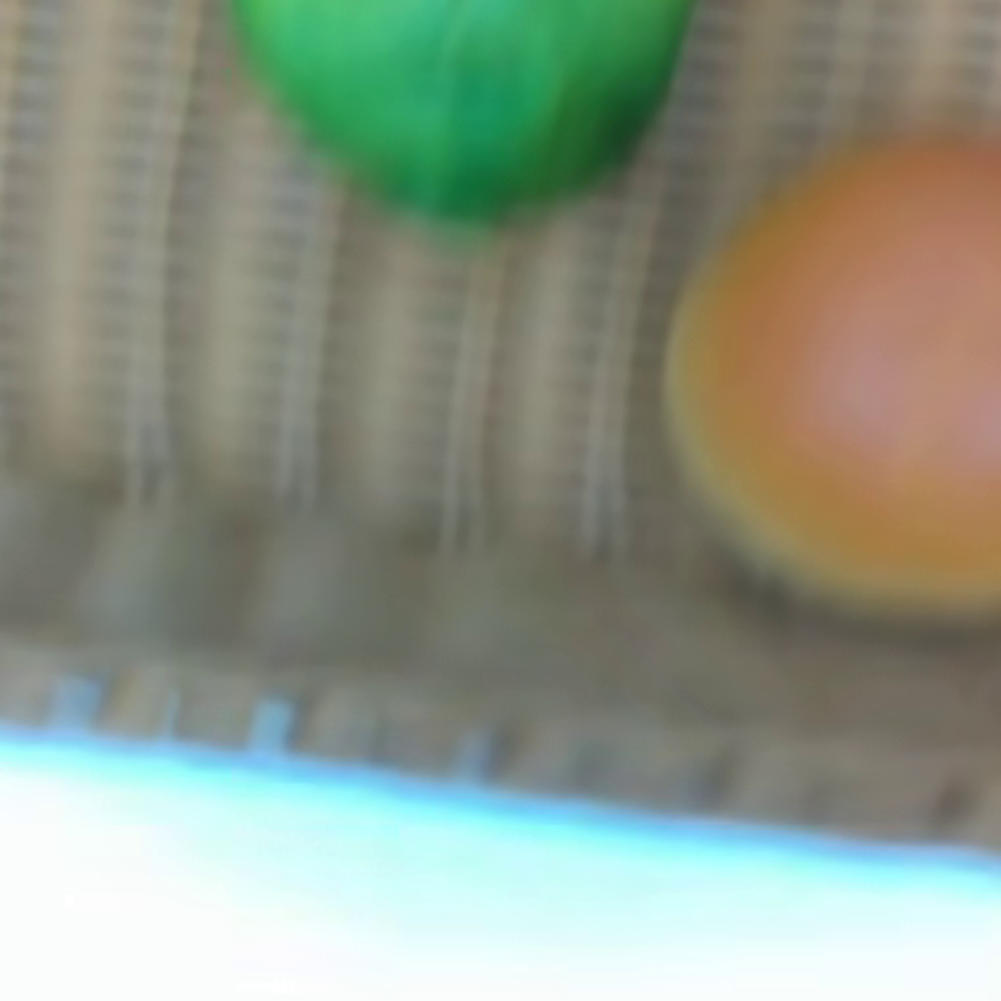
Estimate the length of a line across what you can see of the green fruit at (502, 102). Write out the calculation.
Actual size ≈ 5.0 cm
Edges: (277, 102), (663, 102)
Apparent size = 663 − 277 = 386 px
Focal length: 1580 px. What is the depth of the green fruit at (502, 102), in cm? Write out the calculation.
Depth = focal length × actual size / apparent size = 1580 × 5.0 / 386 = 20.5 cm
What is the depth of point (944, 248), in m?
0.197
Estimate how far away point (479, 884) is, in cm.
25.8
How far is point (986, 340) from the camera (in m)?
0.198
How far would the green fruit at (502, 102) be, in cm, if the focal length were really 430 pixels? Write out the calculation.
Depth = focal length × actual size / apparent size = 430 × 5.0 / 386 = 5.6 cm
